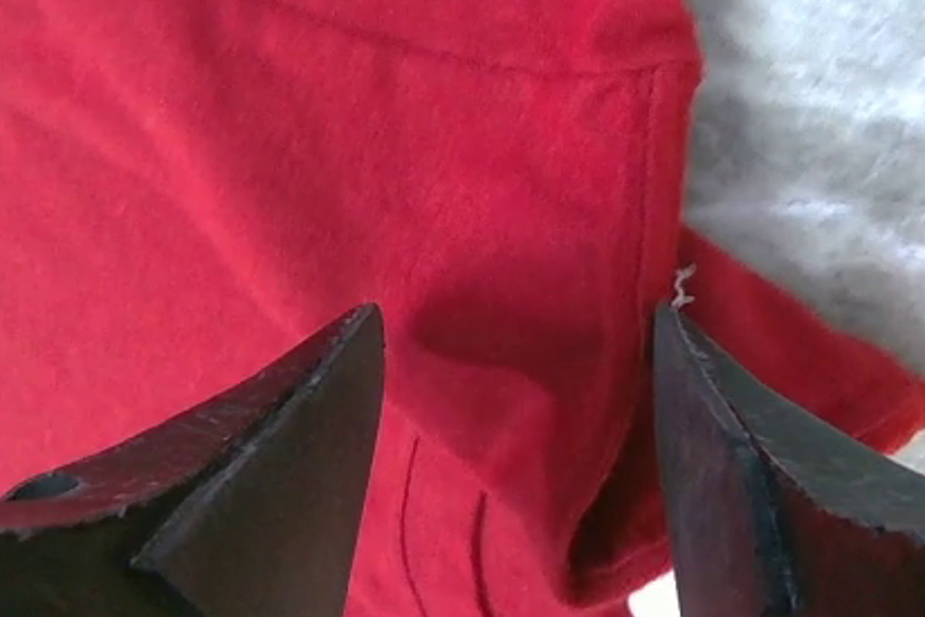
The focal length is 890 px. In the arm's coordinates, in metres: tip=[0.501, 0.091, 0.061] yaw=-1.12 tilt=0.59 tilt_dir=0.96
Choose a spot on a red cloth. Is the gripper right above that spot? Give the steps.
Red cloth: at (259, 21)
Going straight down, the gripper lands at: (538, 295)
Offset right in the picture ≈ -0.064 m
Offset up in the picture ≈ 0.044 m
Picture right, in the arm's axes = (cos(yaw), sin(yaw)) = (cos(-1.12), sin(-1.12)) = (0.436, -0.900)
Picture up, in the arm's axes = (-sin(yaw), cos(yaw)) = (0.900, 0.436)
Move = offset right × picture right + offset up × picture up = -0.064 × (0.436, -0.900) + 0.044 × (0.900, 0.436) = (0.012, 0.077) m
Goal = tip + move = (0.501, 0.091) + (0.012, 0.077) = (0.513, 0.168) m
Distance to move = √(0.012² + 0.077²) = 0.078 m
Lined up (within 0.02 m)? 0.078 ≥ 0.02, so no
